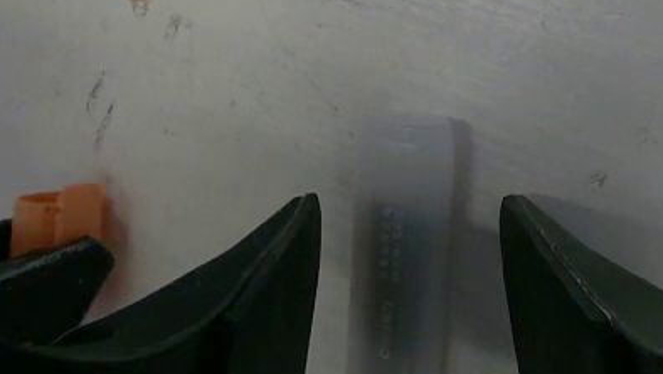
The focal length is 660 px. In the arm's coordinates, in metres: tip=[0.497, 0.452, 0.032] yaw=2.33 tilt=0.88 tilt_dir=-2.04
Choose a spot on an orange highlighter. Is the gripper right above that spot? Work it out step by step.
Orange highlighter: pixel (396, 357)
Spot straight below the gripper: (409, 179)
Gap right in the picture ≈ -0.002 m
Gap up in the picture ≈ -0.041 m
Picture right, in the arm's axes = (cos(yaw), sin(yaw)) = (cos(2.33), sin(2.33)) = (-0.688, 0.725)
Picture up, in the arm's axes = (-sin(yaw), cos(yaw)) = (-0.725, -0.688)
Move = gap right × picture right + gap up × picture up = -0.002 × (-0.688, 0.725) + (-0.041) × (-0.725, -0.688) = (0.031, 0.027) m
Goal = tip + move = (0.497, 0.452) + (0.031, 0.027) = (0.528, 0.479) m
Distance to move = √(0.031² + 0.027²) = 0.041 m
Lined up (within 0.02 m)? 0.041 ≥ 0.02, so no
